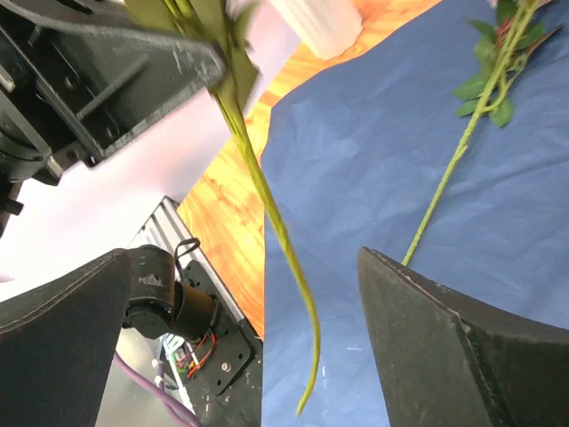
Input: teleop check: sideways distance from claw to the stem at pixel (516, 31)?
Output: right 26.1 cm
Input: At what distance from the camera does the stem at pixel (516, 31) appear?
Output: around 35.6 cm
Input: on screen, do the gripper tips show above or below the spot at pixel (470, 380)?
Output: above
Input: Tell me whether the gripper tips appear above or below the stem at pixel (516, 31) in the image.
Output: below
